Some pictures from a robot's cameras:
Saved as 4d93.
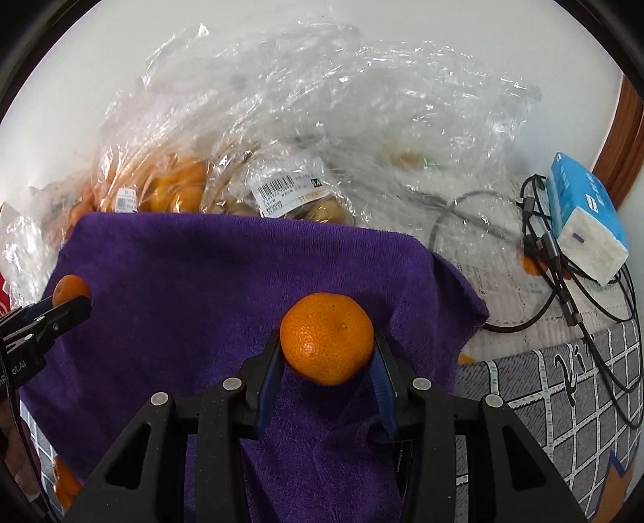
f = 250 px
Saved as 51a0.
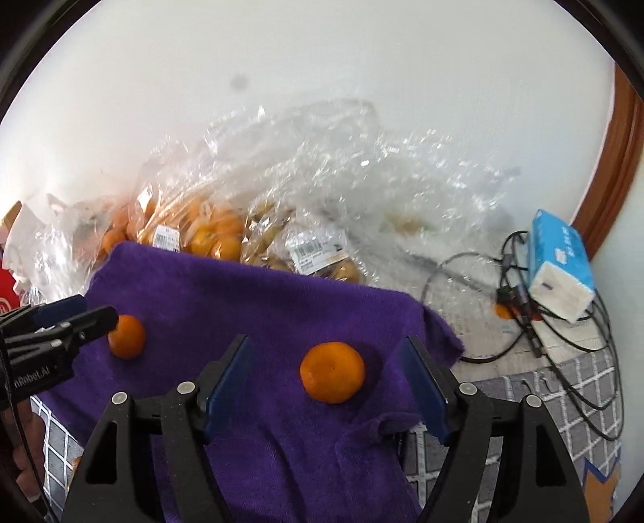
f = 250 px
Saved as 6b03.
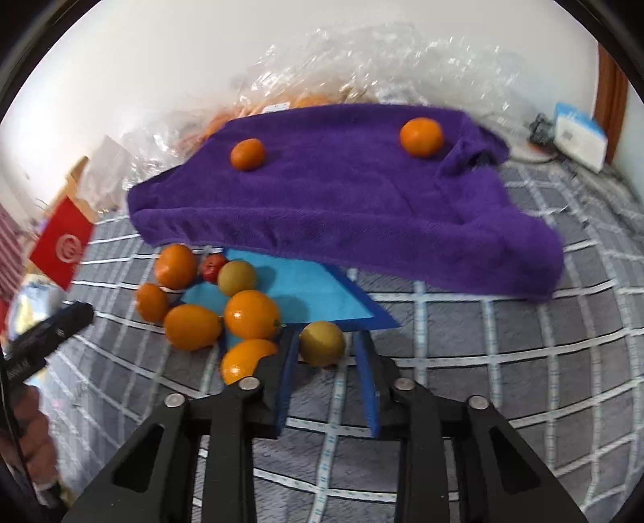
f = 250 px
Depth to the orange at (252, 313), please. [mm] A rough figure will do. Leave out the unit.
130
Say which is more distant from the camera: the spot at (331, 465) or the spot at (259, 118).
spot at (259, 118)
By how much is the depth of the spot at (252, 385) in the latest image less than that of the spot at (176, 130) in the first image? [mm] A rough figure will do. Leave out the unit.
105
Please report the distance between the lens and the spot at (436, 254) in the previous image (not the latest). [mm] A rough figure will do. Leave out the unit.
241
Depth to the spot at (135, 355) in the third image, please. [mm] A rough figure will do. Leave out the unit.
153
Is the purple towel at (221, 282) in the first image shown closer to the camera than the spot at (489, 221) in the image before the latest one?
Yep.
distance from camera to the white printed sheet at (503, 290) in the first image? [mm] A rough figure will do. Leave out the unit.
143
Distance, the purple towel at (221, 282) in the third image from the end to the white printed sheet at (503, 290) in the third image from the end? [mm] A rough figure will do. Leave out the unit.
193
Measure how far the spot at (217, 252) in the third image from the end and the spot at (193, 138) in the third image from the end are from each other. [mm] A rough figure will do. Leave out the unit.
132
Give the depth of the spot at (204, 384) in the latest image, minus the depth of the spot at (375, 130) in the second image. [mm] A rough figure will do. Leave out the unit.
-80
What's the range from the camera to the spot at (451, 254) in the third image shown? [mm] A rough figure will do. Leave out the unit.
121
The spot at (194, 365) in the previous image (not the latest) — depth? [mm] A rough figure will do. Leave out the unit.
171
